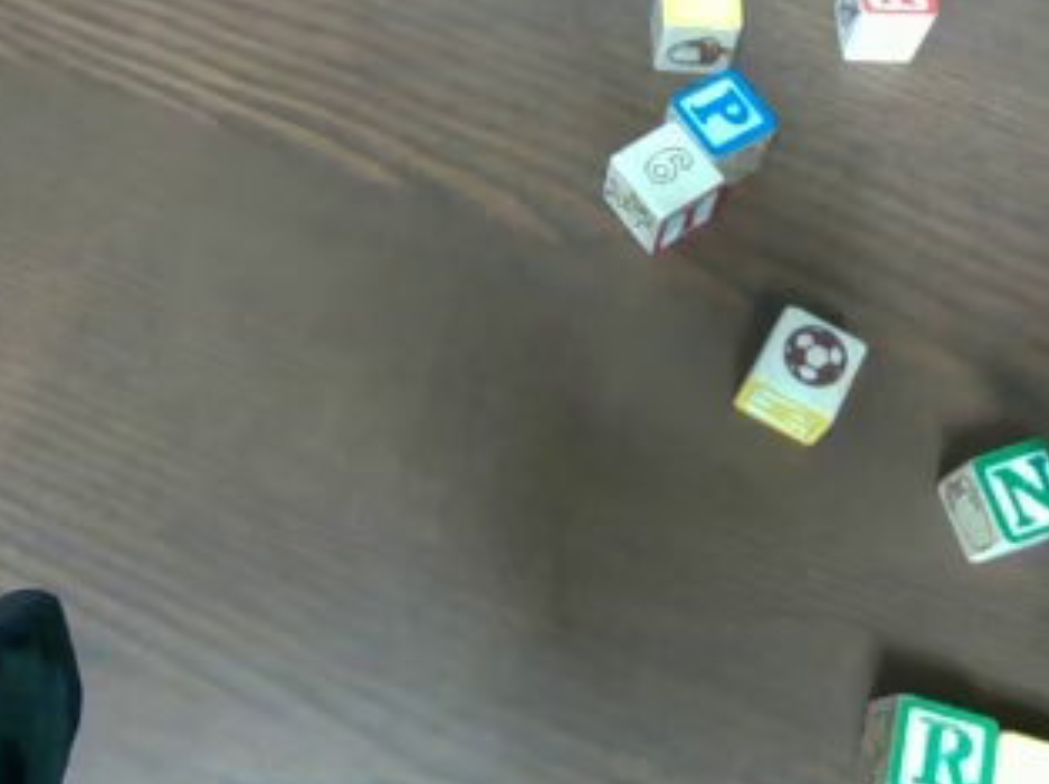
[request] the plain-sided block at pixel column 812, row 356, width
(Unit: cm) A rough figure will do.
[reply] approx. 3 cm
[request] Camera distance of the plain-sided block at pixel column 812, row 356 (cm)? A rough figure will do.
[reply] approx. 36 cm
